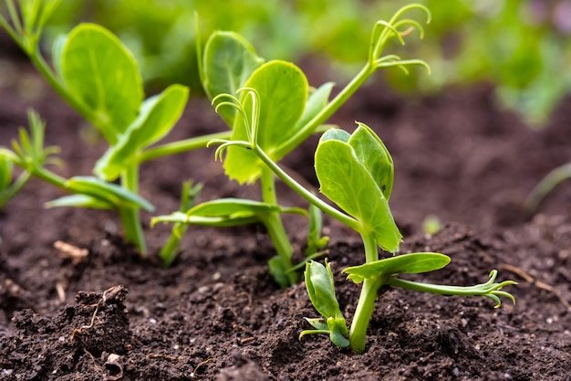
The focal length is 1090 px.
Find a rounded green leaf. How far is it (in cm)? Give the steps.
Pixel: (272, 116)
Opposite edges: (238, 181), (293, 64)
Apparent size = sqrt((293 - 238)^2 + (181 - 64)^2) = 129 px
Actual size: about 4.2 cm
Distance from the camera = focal length * actual size / apparent size = 1090 * 4.2 / 129 = 35.5 cm
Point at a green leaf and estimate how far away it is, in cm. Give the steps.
Pixel: (355, 188)
Opposite edges: (321, 138), (396, 250)
Apparent size = sqrt((396 - 321)^2 + (250 - 138)^2) = 135 px
Actual size: about 3.9 cm
Distance from the camera = focal length * actual size / apparent size = 1090 * 3.9 / 135 = 31.5 cm
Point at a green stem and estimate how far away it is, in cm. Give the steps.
Pixel: (276, 225)
Opposite edges: (264, 166), (291, 284)
Apparent size = sqrt((291 - 264)^2 + (284 - 166)^2) = 121 px
Actual size: about 4.2 cm
Distance from the camera = focal length * actual size / apparent size = 1090 * 4.2 / 121 = 37.8 cm
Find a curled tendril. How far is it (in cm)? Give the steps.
Pixel: (242, 110)
Opposite edges: (225, 93), (256, 142)
Apparent size = sqrt((256 - 225)^2 + (142 - 93)^2) = 58 px
Actual size: about 1.7 cm
Distance from the camera = focal length * actual size / apparent size = 1090 * 1.7 / 58 = 31.9 cm
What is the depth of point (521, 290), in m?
0.399
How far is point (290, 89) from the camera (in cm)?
35.0
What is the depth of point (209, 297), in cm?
38.2
